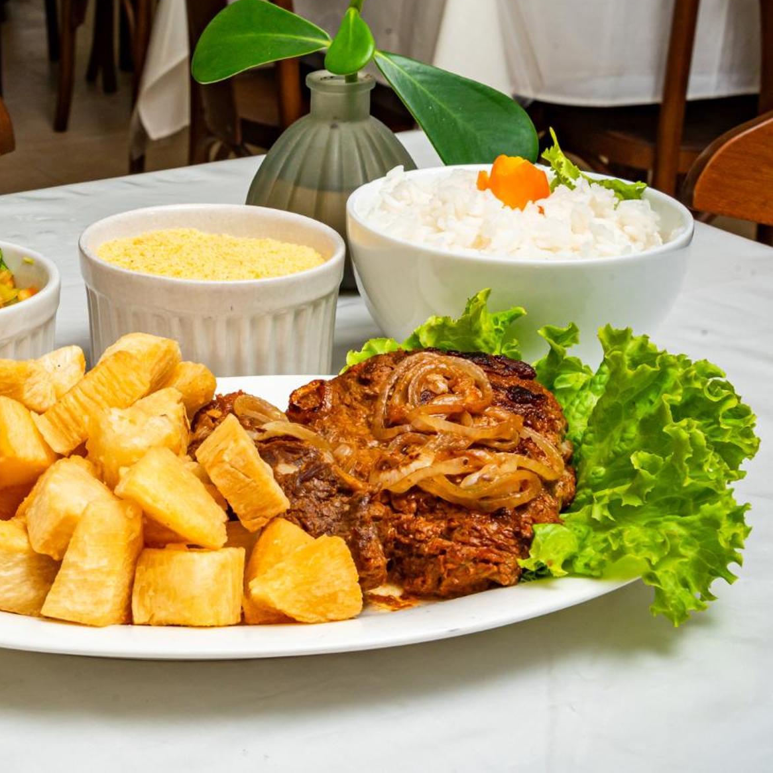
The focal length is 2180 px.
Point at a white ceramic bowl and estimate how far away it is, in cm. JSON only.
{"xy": [518, 280], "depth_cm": 97.5}
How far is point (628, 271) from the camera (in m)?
0.970
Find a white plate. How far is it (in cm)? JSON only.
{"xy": [147, 642], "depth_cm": 77.1}
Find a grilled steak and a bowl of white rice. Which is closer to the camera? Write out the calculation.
Grilled steak: at (414, 513), depth ≈ 82.6 cm
Bowl of white rice: at (516, 253), depth ≈ 100.8 cm
Comparison: 82.6 < 100.8
Answer: grilled steak
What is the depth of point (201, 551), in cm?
79.2
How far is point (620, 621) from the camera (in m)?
0.826
